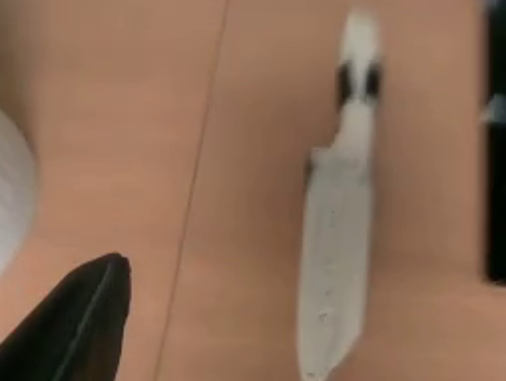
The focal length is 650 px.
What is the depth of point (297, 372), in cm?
39.7
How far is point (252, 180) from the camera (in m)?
0.44
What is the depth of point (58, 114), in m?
0.47
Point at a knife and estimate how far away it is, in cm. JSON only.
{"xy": [335, 234], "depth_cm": 41.4}
